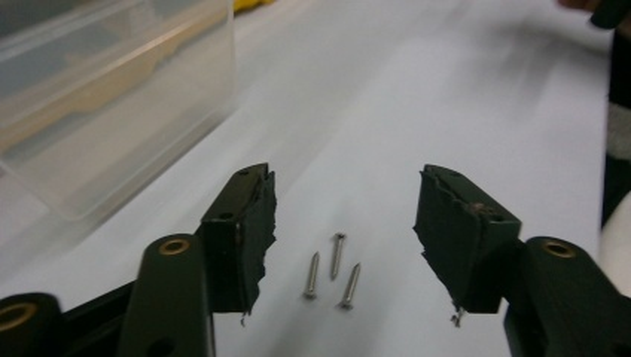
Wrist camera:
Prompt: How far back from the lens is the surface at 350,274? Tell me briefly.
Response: Its depth is about 16.8 cm.

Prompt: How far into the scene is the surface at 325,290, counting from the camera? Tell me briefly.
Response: It's 16.1 cm away.

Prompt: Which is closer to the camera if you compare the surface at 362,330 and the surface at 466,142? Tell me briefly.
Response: The surface at 362,330, by the look of it.

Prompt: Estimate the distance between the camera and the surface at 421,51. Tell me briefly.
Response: Depth: 29.1 cm.

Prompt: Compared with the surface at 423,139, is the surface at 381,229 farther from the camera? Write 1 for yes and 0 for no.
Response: 0

